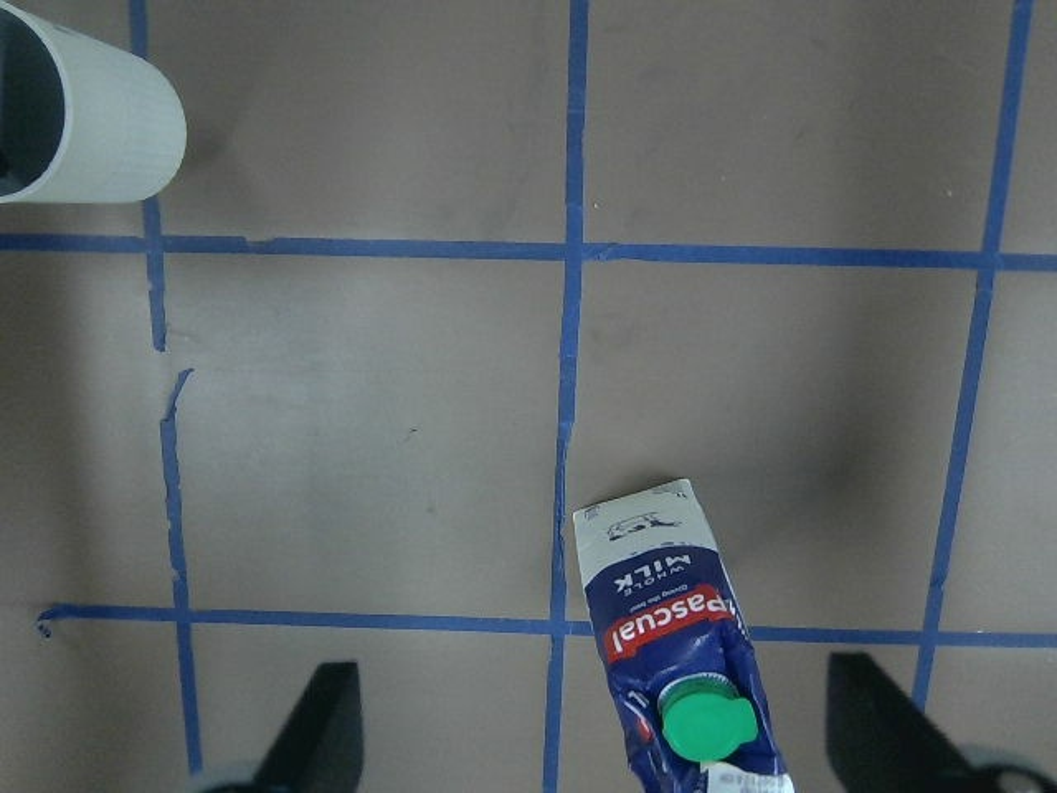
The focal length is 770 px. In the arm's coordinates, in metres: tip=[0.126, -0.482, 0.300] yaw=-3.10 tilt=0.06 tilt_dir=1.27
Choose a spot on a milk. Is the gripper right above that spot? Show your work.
Milk: at (676, 636)
Going straight down, the gripper lands at: (563, 407)
Error right in the image ~ 0.042 m
Error up in the image ~ -0.061 m
Image right, in the arm's axes = (cos(yaw), sin(yaw)) = (cos(-3.10), sin(-3.10)) = (-0.999, -0.042)
Image up, in the arm's axes = (-sin(yaw), cos(yaw)) = (0.042, -0.999)
Move = error right * image right + error up * image up = 0.042 * (-0.999, -0.042) + (-0.061) * (0.042, -0.999) = (-0.045, 0.059) m
Goal = tip + move = (0.126, -0.482) + (-0.045, 0.059) = (0.081, -0.423) m
Distance to move = sqrt((-0.045)**2 + 0.059**2) = 0.074 m
Lined up (within 0.02 m)? 0.074 >= 0.02, so no
